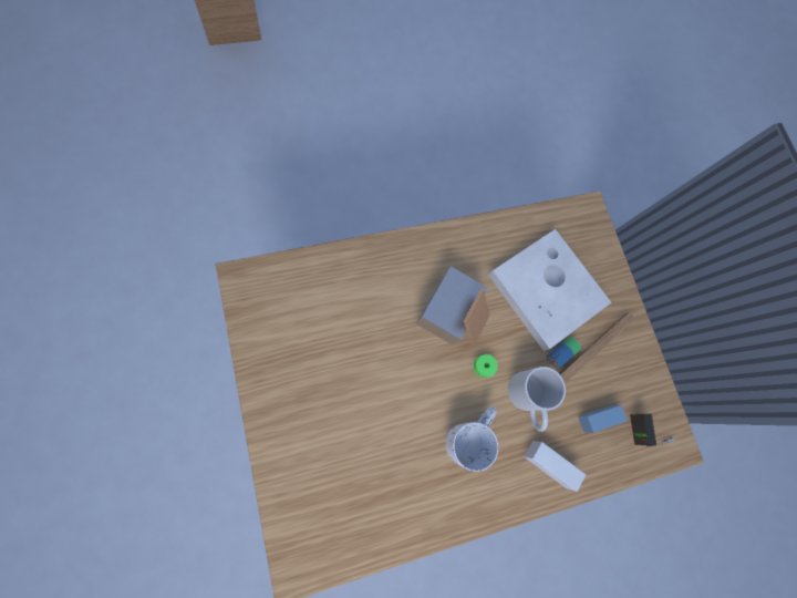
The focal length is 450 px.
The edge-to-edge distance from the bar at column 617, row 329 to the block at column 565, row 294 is 40 mm.
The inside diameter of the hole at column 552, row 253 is 25 mm.
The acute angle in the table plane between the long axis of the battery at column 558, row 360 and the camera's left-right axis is 38 degrees.
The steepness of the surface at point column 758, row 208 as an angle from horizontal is 90 degrees.
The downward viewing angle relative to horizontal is 74 degrees.
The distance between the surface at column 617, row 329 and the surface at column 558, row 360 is 157 mm.
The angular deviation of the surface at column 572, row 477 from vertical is 89 degrees.
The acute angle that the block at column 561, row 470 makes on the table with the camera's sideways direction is 36 degrees.
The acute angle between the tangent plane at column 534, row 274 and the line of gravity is 90 degrees.
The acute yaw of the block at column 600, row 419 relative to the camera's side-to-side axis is 16 degrees.
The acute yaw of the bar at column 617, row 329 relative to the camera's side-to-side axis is 38 degrees.
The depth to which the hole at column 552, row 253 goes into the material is 15 mm.
